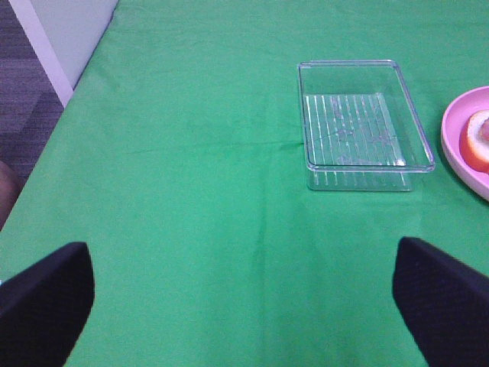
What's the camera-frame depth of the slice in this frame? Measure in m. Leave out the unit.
0.45

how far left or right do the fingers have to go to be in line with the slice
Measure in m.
0.28 right

